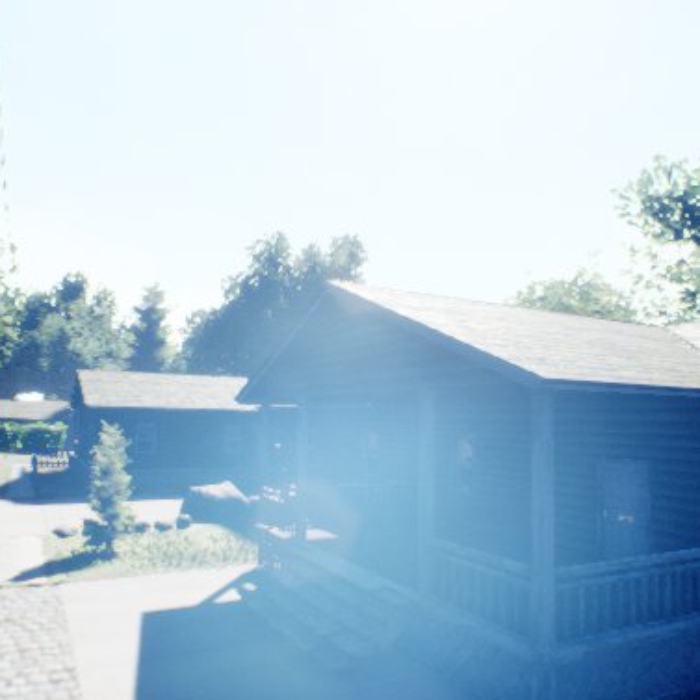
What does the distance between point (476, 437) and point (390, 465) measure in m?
4.35

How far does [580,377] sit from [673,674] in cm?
576

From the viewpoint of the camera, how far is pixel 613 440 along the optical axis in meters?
12.4

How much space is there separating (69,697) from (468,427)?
37.3 feet

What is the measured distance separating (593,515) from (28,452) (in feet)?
198

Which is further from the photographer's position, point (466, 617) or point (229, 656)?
point (229, 656)

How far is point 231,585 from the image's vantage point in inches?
540

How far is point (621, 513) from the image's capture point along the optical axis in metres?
12.2

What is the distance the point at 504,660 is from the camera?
312 inches

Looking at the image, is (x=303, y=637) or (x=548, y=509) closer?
(x=548, y=509)

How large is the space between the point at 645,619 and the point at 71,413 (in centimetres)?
7684

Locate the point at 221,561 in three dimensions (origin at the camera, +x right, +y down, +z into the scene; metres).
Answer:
(-3.51, 5.85, 15.85)

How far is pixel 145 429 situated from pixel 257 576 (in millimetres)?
30066

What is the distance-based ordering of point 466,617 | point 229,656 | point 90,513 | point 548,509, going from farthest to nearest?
point 90,513, point 229,656, point 466,617, point 548,509

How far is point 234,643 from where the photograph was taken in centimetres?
1015

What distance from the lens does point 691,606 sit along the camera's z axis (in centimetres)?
966

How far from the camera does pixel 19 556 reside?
1576 cm

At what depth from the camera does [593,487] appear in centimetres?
1269

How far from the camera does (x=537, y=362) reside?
7683 millimetres

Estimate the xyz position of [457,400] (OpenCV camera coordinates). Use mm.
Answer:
(2623, 1289, 14529)

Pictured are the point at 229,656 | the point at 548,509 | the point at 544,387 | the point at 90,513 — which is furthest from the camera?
the point at 90,513

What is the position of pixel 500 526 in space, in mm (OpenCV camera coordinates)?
(3557, 4236, 13919)

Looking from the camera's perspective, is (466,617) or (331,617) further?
(331,617)
